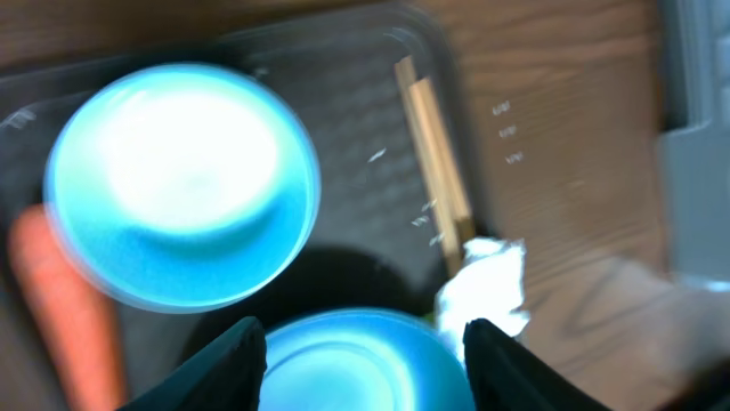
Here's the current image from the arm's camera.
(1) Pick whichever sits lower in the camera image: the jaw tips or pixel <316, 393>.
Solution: pixel <316, 393>
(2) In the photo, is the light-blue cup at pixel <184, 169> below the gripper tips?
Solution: no
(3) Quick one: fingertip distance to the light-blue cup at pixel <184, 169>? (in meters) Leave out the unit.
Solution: 0.176
